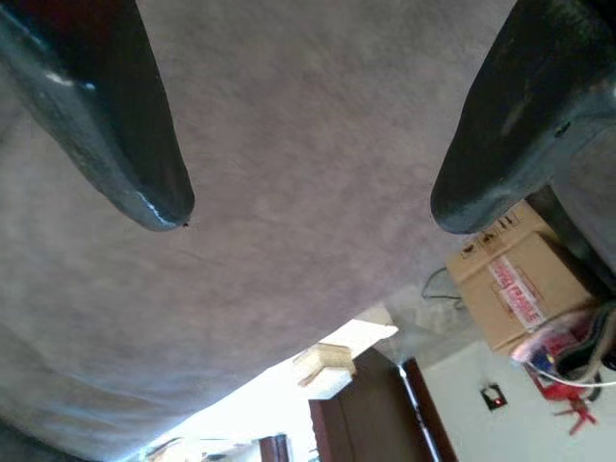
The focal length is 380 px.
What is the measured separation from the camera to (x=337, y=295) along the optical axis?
263mm

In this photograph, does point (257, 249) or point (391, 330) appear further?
point (391, 330)

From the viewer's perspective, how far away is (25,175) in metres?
0.258

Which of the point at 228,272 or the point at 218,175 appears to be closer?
the point at 218,175

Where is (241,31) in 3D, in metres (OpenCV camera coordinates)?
(-0.031, -0.088, 0.168)

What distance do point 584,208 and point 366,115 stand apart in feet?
2.268

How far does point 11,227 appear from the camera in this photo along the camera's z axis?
27.9cm

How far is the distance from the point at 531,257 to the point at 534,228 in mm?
71

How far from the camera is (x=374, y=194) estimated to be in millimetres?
206

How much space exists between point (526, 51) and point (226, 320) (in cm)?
24.4

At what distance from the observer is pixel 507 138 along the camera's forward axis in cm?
6.7

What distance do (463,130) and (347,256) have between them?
155 millimetres

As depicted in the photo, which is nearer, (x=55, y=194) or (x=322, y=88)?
(x=322, y=88)

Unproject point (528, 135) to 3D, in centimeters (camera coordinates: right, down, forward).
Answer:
(3.6, -1.6, 6.3)

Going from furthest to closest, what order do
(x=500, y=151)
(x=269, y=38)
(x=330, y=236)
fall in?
(x=330, y=236) → (x=269, y=38) → (x=500, y=151)

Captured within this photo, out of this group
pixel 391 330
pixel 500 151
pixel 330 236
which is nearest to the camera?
pixel 500 151

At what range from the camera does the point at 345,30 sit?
0.162 meters

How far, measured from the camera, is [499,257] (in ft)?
3.074

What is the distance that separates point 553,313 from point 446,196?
90.5cm

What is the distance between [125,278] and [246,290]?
0.080m

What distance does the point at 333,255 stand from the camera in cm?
23.2

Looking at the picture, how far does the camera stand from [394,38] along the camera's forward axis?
16.4 cm

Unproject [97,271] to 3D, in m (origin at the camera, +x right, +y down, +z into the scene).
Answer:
(-0.141, 0.028, 0.251)
